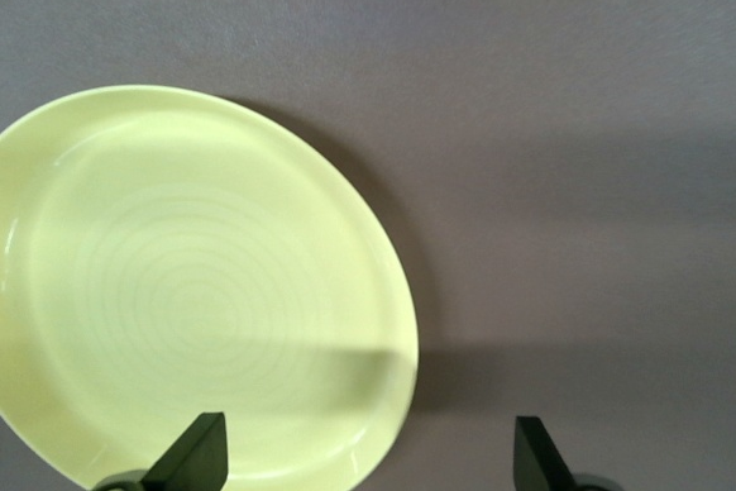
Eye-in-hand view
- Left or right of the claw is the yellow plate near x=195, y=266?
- left
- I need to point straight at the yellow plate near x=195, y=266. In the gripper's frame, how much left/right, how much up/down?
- left: 0.072 m and up: 0.050 m
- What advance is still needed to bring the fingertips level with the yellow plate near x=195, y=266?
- ~0.034 m
